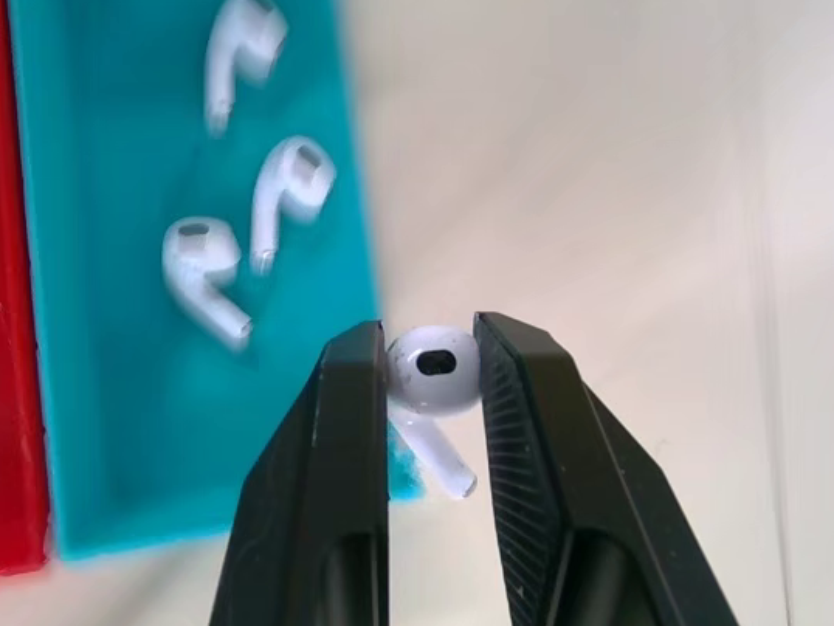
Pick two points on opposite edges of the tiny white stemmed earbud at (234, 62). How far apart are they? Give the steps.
Actual span ≈ 1.9 cm
Endpoints: (208, 49), (265, 78)
Span in the image = sqrt((265 - 208)^2 + (78 - 49)^2) = 64 px
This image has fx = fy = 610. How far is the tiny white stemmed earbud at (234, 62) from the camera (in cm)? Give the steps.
Distance from the camera = focal length * actual span / span in the image = 610 * 1.9 / 64 = 18.1 cm
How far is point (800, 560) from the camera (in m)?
0.23
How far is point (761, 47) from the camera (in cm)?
25.7
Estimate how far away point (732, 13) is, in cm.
25.7
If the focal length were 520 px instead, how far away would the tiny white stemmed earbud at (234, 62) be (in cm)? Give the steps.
Distance from the camera = focal length * actual span / span in the image = 520 * 1.9 / 64 = 15.4 cm
